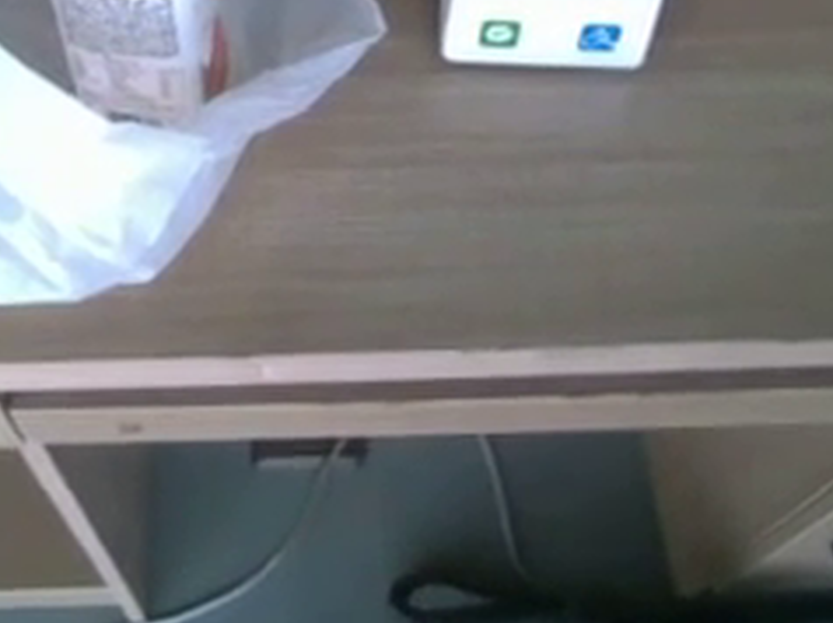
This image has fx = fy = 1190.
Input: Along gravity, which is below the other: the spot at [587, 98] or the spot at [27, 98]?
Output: The spot at [587, 98]
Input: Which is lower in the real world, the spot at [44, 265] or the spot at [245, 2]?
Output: The spot at [245, 2]
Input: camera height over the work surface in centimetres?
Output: Around 43.0 centimeters
